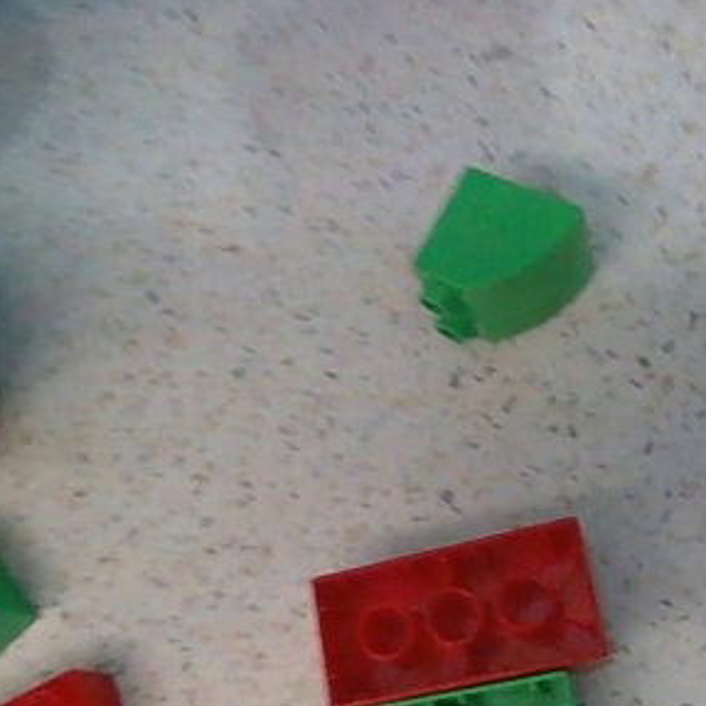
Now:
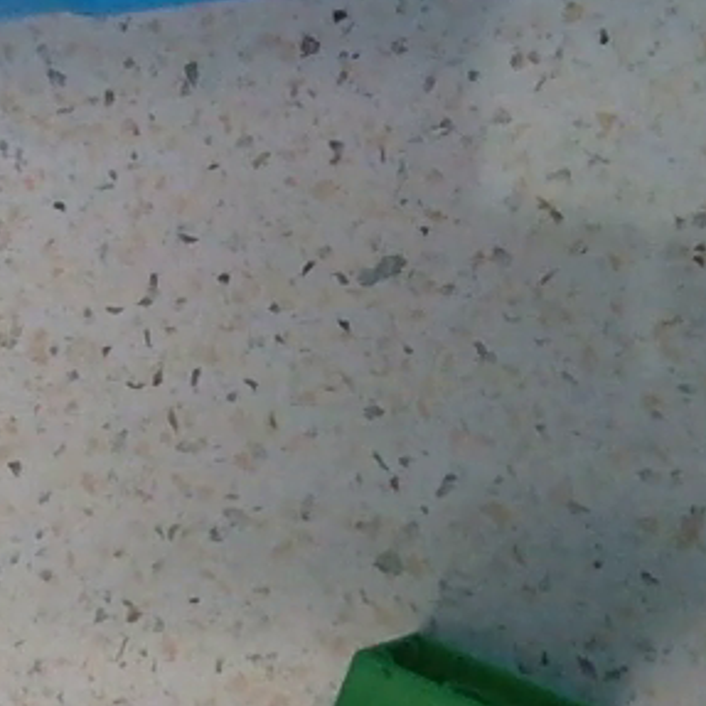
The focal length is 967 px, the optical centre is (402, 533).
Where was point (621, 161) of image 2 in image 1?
[629, 1]
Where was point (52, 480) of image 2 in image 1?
[296, 160]
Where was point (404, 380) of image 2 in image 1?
[501, 106]
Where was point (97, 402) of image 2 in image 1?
[328, 120]
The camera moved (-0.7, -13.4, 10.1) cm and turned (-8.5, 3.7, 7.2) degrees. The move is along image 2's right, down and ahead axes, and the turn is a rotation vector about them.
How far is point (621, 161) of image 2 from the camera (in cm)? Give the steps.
In image 1: (629, 1)
Lens distortion: too large to triangulate
Estimated depth ≈ 13.8 cm
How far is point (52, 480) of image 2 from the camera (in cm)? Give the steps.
In image 1: (296, 160)
Lens distortion: small
With the camera's turn undone = (296, 160) rotated by (8.5, -3.7, -7.2) degrees = (163, 1)
Shift in y = 1 − 480 = -479 px
Pixels from centre = 1 − 533 = -532 px
Depth = (focal length × move down − pixels from centre × move ahead) / shift = (967 × (-13.4) − (-532) × 10.1) / (-479) = (-12957.8 − (-5373.2)) / (-479) = -7584.6 / (-479) = 15.8 cm
